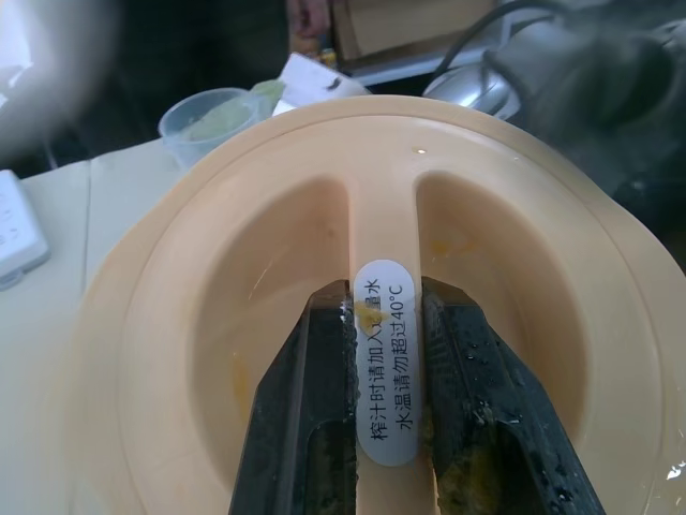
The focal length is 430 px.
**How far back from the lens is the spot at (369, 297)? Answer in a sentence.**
From the viewpoint of this photo, the spot at (369, 297) is 87 millimeters away.

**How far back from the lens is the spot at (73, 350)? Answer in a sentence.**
From the viewpoint of this photo, the spot at (73, 350) is 98 millimeters away.

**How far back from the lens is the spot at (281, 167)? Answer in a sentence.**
From the viewpoint of this photo, the spot at (281, 167) is 111 millimeters away.

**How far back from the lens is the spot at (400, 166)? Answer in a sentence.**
From the viewpoint of this photo, the spot at (400, 166) is 109 millimeters away.

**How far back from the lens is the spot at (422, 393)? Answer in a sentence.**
From the viewpoint of this photo, the spot at (422, 393) is 79 millimeters away.

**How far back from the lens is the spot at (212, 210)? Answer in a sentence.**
From the viewpoint of this photo, the spot at (212, 210) is 107 millimeters away.

